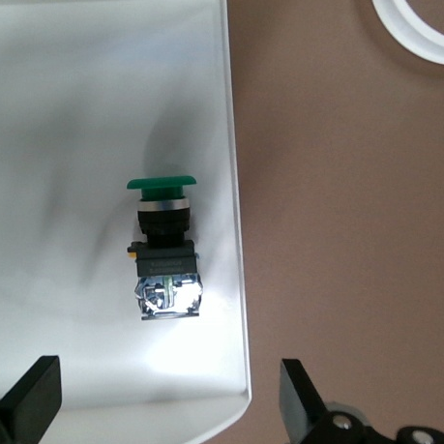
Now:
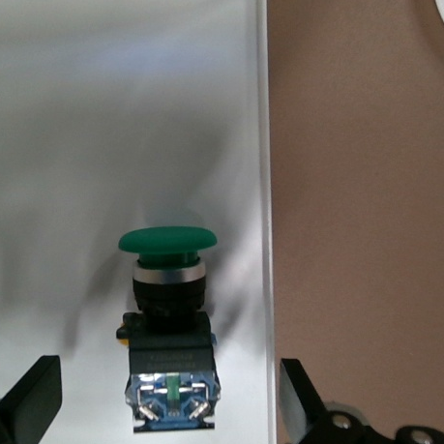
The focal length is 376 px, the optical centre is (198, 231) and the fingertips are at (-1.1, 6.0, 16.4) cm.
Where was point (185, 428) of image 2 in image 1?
[178, 315]
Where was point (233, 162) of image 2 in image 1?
[207, 129]
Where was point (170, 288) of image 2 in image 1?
[164, 214]
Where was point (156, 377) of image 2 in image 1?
[156, 278]
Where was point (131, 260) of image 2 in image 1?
[135, 202]
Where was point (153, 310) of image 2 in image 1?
[152, 230]
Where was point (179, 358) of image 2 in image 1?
[172, 264]
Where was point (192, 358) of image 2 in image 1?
[181, 264]
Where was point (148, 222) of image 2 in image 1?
[147, 173]
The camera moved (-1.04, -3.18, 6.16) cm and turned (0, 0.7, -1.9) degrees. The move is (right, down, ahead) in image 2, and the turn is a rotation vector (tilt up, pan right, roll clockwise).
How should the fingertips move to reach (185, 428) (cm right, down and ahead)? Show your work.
Match in image 1: (178, 315)
Lens distortion: small
Corrected for the turn = (178, 315) rotated by (0, -0.7, 1.9) degrees = (171, 314)
Shift in y = 314 - 428 = -114 px
Pixels from centre = 314 - 231 = 83 px
Depth = (focal length * move down - pixels from centre * move ahead) / shift = (376 * (-3.18) - 83 * 6.16) / (-114) = (-1195.68 - 511.28) / (-114) = -1706.96 / (-114) = 15.0 cm
Right of the camera = (x - centre x) * depth / focal length = (185 - 198) * 15.0 / 376 = -0.5 cm
Down from the camera = (y - centre y) * depth / focal length = (428 - 231) * 15.0 / 376 = 7.9 cm
Offset = (right, down, depth) - fingertips = (-0.5, 7.9, 15.0) - (-1.1, 6.0, 16.4) = (0.6, 1.9, -1.4) cm
Between the fingers? maybe
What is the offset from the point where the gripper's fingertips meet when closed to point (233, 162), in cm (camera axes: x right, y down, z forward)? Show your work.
Match in image 1: (207, 129)
Lens distortion: small
Corrected for the turn = (207, 129) rotated by (0, -0.7, 1.9) degrees = (206, 129)
Shift in y = 129 - 162 = -33 px
Pixels from centre = 129 - 231 = -102 px
Depth = (focal length * move down - pixels from centre * move ahead) / shift = (376 * (-3.18) - (-102) * 6.16) / (-33) = (-1195.68 - (-628.32)) / (-33) = -567.36 / (-33) = 17.2 cm
Right of the camera = (x - centre x) * depth / focal length = (233 - 198) * 17.2 / 376 = 1.6 cm
Down from the camera = (y - centre y) * depth / focal length = (162 - 231) * 17.2 / 376 = -3.2 cm
Offset = (right, down, depth) - fingertips = (1.6, -3.2, 17.2) - (-1.1, 6.0, 16.4) = (2.7, -9.2, 0.8) cm
Between the fingers? no
